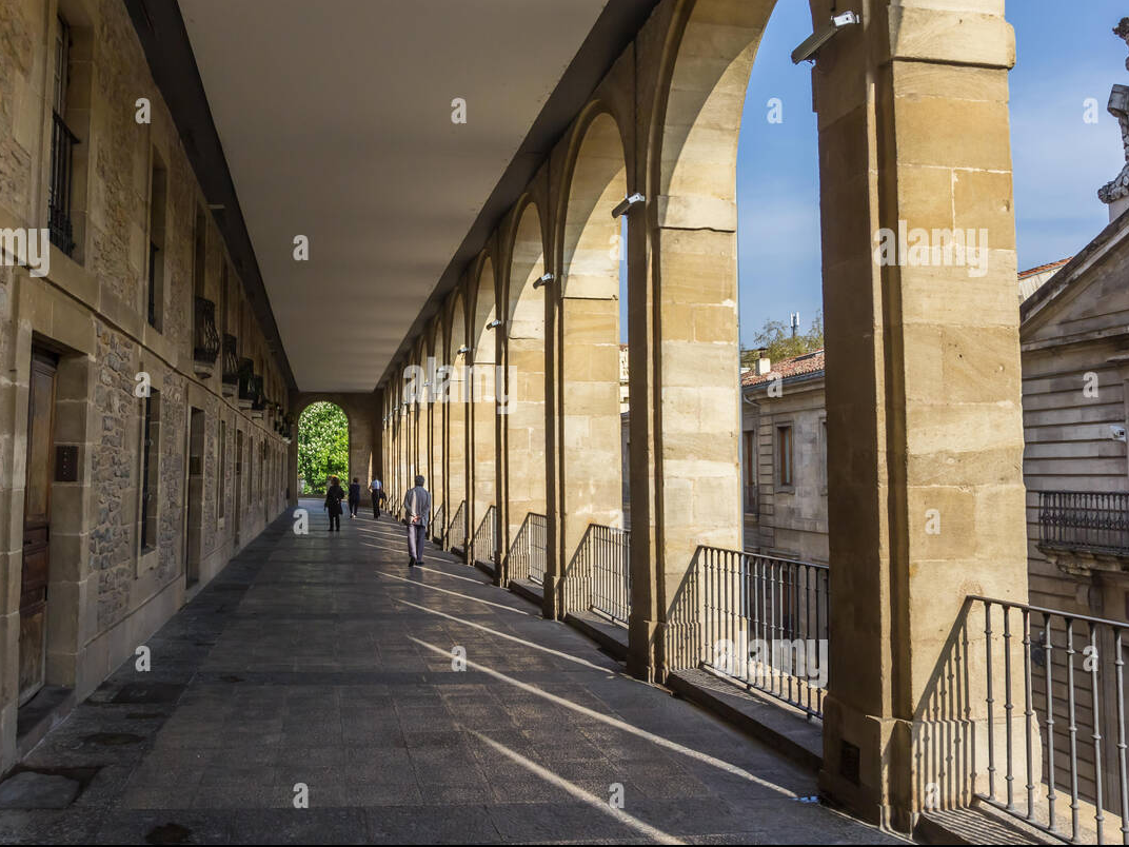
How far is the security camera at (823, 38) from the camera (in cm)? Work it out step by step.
Opposite edges: (792, 62), (854, 11)
Physical span ≈ 39.5 cm
Span in the image = sqrt((854 - 792)^2 + (62 - 11)^2) = 80 px
Focal length ≈ 850 px
Distance = focal length * physical span / span in the image = 850 * 39.5 / 80 = 419.7 cm
